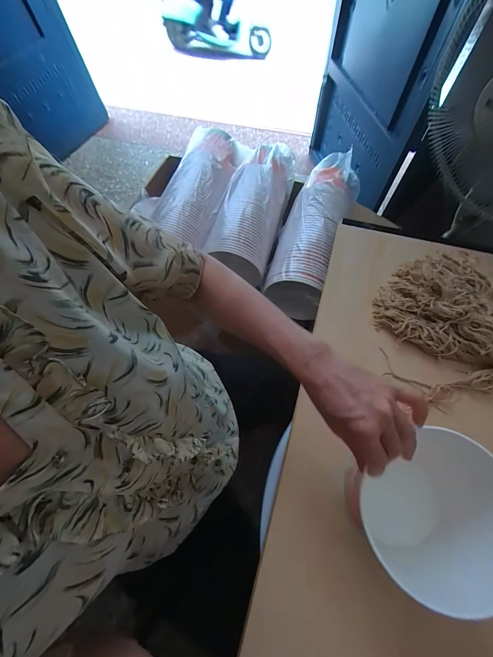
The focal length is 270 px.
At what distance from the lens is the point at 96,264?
218mm

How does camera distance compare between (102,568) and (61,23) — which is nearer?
(102,568)

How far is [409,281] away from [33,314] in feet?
1.902

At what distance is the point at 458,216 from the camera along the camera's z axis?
827 millimetres

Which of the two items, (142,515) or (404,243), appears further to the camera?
(404,243)

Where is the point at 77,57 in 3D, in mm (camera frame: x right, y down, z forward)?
(-913, -1467, 1460)

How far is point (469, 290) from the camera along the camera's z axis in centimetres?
50.6

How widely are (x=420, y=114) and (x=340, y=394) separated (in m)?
1.208

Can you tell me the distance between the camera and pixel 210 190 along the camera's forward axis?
0.741 meters

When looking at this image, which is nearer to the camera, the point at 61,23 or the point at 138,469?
the point at 138,469

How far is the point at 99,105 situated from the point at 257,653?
2395 mm

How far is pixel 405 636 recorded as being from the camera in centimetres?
34.7

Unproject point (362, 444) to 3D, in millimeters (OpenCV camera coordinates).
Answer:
(119, 119, 276)

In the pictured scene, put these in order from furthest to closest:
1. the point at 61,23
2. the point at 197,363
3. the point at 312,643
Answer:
the point at 61,23 > the point at 197,363 > the point at 312,643

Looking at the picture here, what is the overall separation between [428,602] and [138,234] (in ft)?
1.470

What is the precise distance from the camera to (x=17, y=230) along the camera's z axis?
0.548 ft

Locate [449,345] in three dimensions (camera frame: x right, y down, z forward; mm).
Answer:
(352, 30, 468)

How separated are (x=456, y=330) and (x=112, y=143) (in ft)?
7.492

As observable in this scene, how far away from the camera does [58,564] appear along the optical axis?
191 mm

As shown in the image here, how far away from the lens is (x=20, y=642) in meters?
0.176

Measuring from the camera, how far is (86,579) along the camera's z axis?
21.0 cm

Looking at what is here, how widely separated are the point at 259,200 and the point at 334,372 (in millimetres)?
569

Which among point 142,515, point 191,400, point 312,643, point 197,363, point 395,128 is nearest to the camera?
point 142,515
